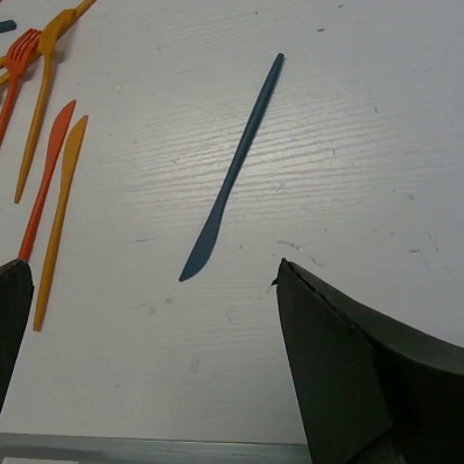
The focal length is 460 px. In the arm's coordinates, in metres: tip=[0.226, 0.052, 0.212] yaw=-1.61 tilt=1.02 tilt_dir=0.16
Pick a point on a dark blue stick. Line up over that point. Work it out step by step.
Dark blue stick: at (208, 239)
Spot straight below the gripper: (249, 268)
Gap right in the image ≈ -0.032 m
Gap up in the image ≈ 0.022 m
Image right, in the arm's axes = (cos(yaw), sin(yaw)) = (cos(-1.61), sin(-1.61)) = (-0.039, -0.999)
Image up, in the arm's axes = (-sin(yaw), cos(yaw)) = (0.999, -0.039)
Move = gap right × image right + gap up × image up = -0.032 × (-0.039, -0.999) + 0.022 × (0.999, -0.039) = (0.023, 0.031) m
Target = tip + move = (0.226, 0.052) + (0.023, 0.031) = (0.249, 0.083) m
Length of the move = √(0.023² + 0.031²) = 0.039 m
Lined up already (within 0.02 m)? 0.039 ≥ 0.02, so no
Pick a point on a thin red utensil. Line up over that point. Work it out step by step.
Thin red utensil: at (23, 47)
Spot straight below the gripper: (249, 268)
Gap right in the image ≈ -0.194 m
Gap up in the image ≈ 0.194 m
Image right, in the arm's axes = (cos(yaw), sin(yaw)) = (cos(-1.61), sin(-1.61)) = (-0.039, -0.999)
Image up, in the arm's axes = (-sin(yaw), cos(yaw)) = (0.999, -0.039)
Move = gap right × image right + gap up × image up = -0.194 × (-0.039, -0.999) + 0.194 × (0.999, -0.039) = (0.201, 0.186) m
Target = tip + move = (0.226, 0.052) + (0.201, 0.186) = (0.427, 0.238) m
Length of the move = √(0.201² + 0.186²) = 0.274 m
Lined up already (within 0.02 m)? 0.274 ≥ 0.02, so no
